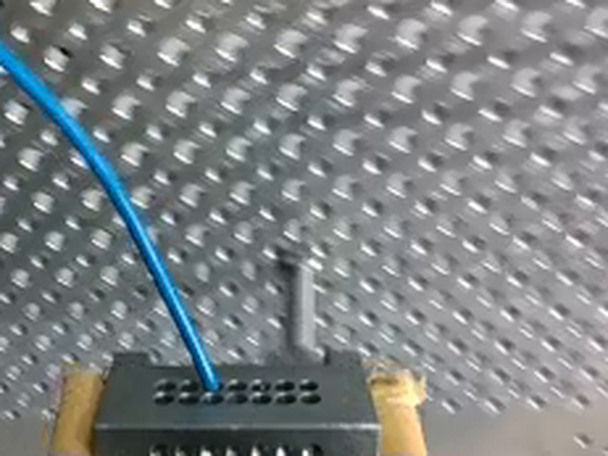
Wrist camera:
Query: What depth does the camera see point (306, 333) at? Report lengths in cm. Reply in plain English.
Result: From where the picture was taken, point (306, 333) is about 30.9cm away.
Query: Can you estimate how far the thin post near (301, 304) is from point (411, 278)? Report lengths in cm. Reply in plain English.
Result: The vector from point (411, 278) to the thin post near (301, 304) has a length of 5.1cm.
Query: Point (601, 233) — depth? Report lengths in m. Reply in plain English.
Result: The z-distance from the camera to point (601, 233) is 0.325m.
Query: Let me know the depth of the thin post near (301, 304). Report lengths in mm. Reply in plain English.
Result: Relative to the camera, the thin post near (301, 304) sits at a depth of 317mm.
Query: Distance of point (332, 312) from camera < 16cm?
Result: No.
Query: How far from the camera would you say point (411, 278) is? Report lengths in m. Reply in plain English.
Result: Point (411, 278) is at a depth of 0.337m.
